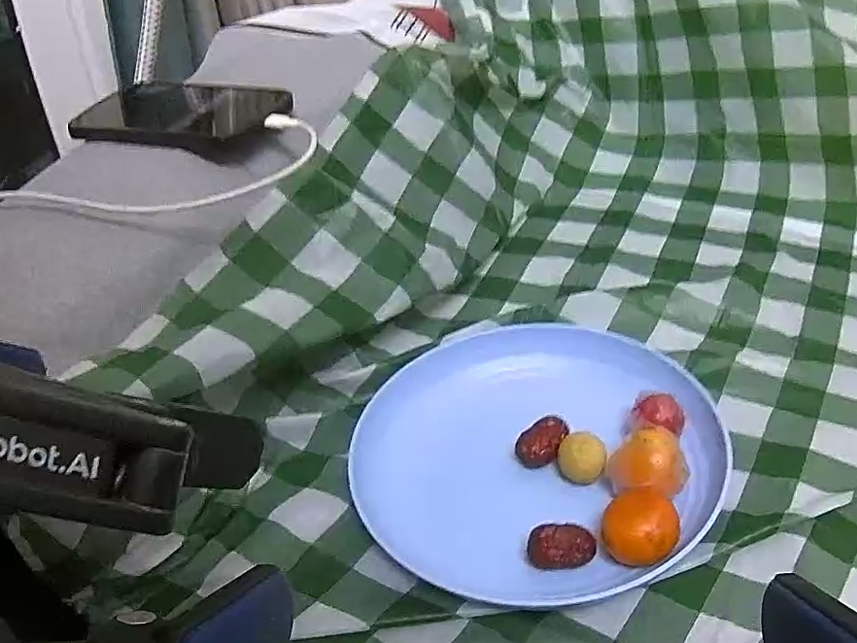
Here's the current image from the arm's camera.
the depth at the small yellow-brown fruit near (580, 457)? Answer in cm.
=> It's about 38.0 centimeters away.
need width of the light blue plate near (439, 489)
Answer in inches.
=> 7.9 inches wide.
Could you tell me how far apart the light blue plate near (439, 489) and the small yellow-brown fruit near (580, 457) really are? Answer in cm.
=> It's about 7.8 centimeters.
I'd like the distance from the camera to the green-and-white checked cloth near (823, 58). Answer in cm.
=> Approximately 52.0 centimeters.
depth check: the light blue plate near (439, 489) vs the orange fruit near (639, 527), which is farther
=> I think the light blue plate.
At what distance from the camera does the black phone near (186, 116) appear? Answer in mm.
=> The depth is 413 millimeters.
